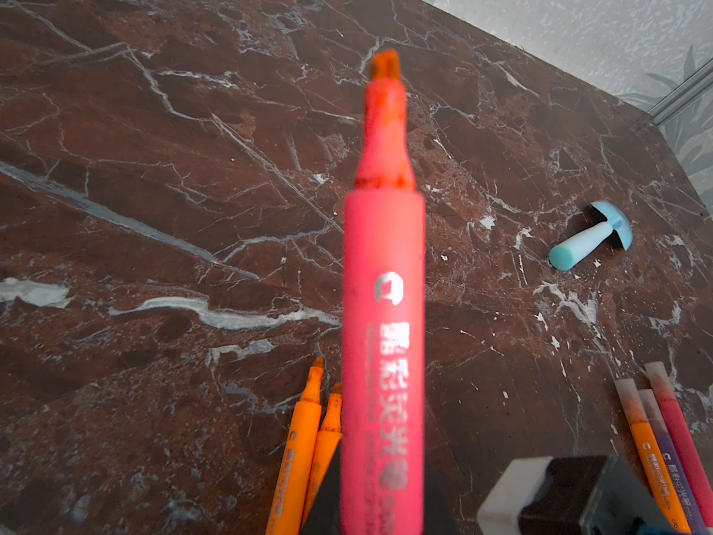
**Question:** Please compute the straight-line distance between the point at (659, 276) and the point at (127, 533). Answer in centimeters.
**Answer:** 56.8

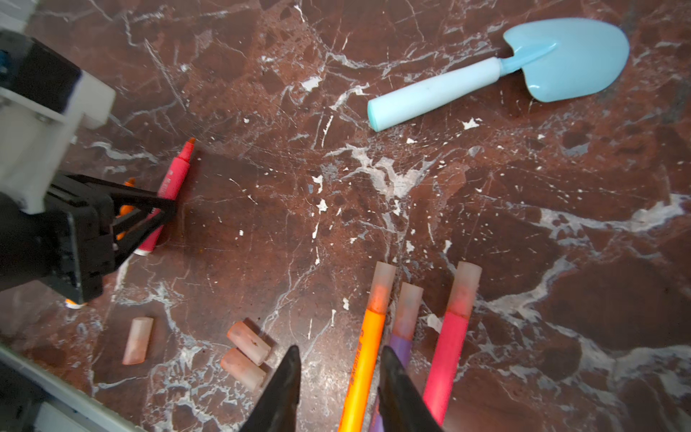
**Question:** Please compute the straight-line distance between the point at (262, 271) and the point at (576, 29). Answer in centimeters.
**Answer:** 31.3

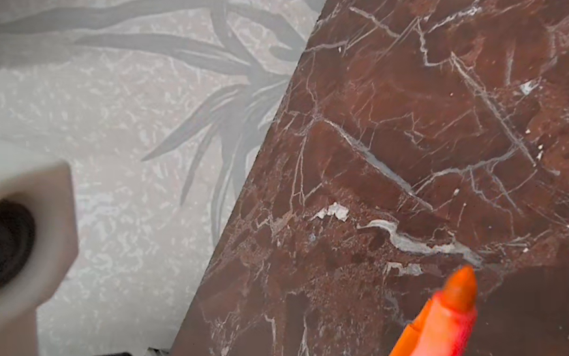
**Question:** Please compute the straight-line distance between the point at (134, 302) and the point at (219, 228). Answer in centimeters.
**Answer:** 14.1

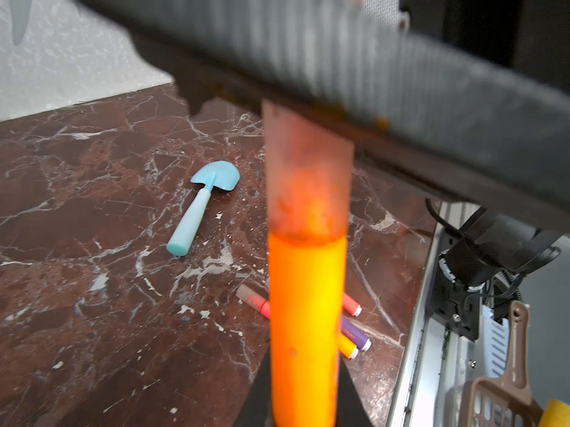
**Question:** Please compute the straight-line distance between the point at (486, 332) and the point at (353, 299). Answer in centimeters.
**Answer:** 19.1

